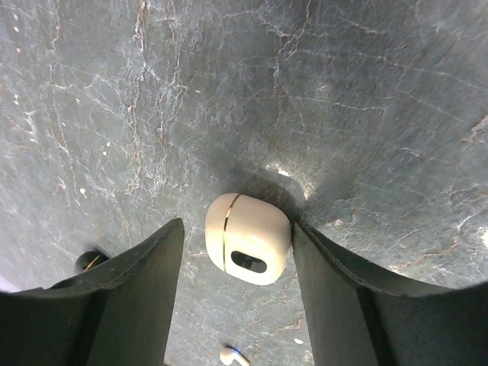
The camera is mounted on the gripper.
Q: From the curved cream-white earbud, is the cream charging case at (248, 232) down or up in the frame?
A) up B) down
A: A
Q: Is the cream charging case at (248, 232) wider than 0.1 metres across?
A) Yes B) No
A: B
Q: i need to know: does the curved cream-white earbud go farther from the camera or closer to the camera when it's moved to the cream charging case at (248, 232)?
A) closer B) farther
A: A
